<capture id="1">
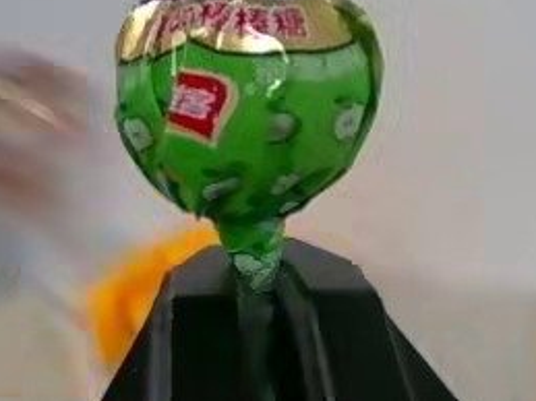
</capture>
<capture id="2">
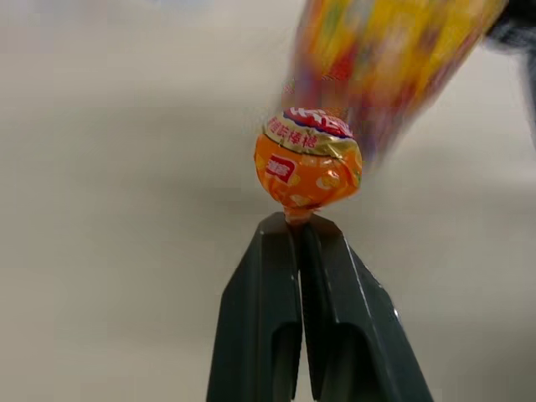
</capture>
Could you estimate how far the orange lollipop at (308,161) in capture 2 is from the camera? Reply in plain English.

Roughly 79 mm from the viewpoint.

